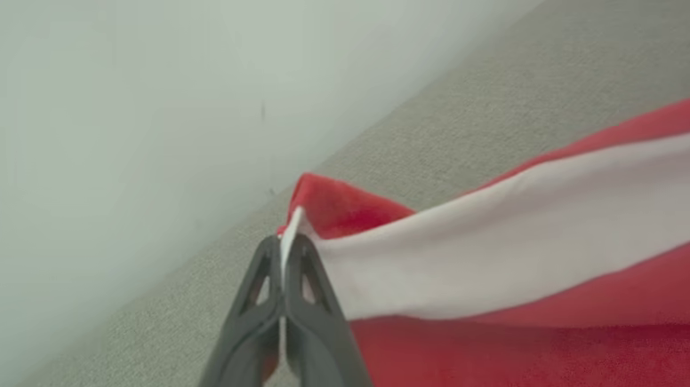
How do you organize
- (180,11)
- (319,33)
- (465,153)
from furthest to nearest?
(319,33) > (180,11) > (465,153)

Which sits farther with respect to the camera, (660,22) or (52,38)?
(660,22)

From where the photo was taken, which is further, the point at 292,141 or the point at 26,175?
the point at 292,141

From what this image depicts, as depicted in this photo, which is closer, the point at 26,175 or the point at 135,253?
the point at 26,175

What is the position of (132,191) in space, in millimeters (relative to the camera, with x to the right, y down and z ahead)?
(-213, -4, 409)

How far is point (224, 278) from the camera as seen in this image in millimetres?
272

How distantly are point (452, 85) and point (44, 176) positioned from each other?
384 millimetres

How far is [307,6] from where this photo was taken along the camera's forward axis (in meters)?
0.47

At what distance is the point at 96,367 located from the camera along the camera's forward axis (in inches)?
9.07

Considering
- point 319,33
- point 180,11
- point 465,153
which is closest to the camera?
point 465,153

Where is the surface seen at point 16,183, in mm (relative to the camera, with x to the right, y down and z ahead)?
(-290, -12, 339)

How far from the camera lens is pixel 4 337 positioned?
1.190ft

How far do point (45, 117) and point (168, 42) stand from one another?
0.426 feet

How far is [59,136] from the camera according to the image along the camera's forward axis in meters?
0.35

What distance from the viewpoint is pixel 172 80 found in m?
0.40

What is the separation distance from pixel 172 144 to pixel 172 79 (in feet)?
0.21

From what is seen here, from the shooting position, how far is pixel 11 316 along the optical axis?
36.2 cm

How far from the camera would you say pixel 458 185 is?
0.953ft

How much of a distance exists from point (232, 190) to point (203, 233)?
0.06 metres

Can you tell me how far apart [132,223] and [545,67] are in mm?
409

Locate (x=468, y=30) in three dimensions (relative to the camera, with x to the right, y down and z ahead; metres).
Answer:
(0.166, -0.223, 0.642)

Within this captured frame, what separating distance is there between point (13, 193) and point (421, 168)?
0.35 metres

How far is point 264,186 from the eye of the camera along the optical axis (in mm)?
507
